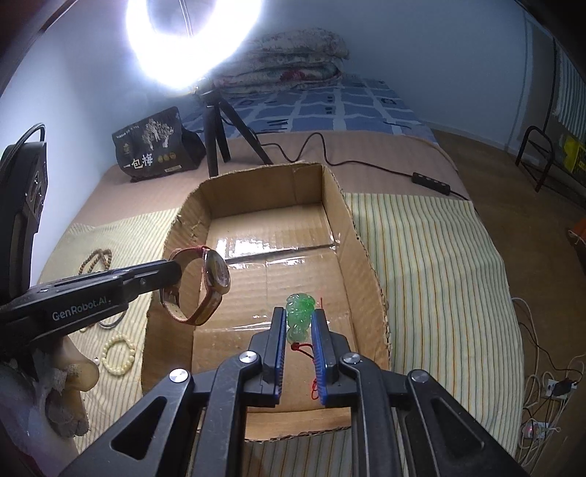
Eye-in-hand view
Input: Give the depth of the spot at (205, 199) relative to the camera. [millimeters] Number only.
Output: 274
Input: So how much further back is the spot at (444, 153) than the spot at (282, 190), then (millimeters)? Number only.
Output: 103
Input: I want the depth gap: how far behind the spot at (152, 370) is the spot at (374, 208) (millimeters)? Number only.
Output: 150
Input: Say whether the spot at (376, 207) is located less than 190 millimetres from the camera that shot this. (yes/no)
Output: No.
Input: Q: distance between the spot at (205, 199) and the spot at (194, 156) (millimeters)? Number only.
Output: 224
